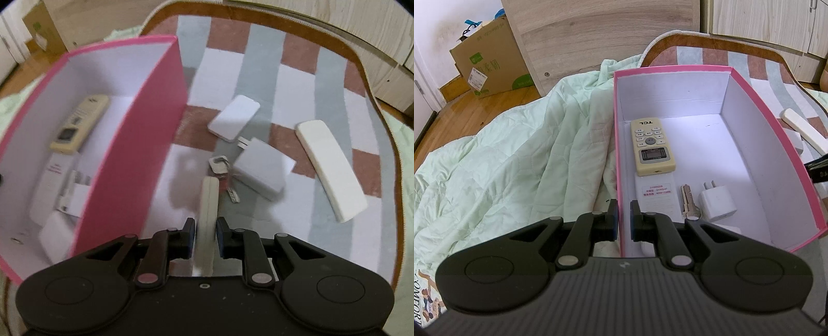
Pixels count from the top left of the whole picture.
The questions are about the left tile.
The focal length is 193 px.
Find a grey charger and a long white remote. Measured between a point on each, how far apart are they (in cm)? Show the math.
Grey charger: at (261, 168), depth ~ 18.9 cm
Long white remote: at (331, 168), depth ~ 19.4 cm
Difference across the image ~ 9.4 cm
Depth difference = 19.4 - 18.9 = 0.5 cm
Total distance = sqrt(difference across the image**2 + depth difference**2) = sqrt(9.4**2 + 0.5**2) = 9.4 cm
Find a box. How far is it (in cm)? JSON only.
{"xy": [140, 145], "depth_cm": 15.3}
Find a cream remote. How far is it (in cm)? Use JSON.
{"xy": [208, 207], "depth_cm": 13.6}
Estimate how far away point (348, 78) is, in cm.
24.9
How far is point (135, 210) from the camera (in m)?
0.167
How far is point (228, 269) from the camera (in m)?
0.173
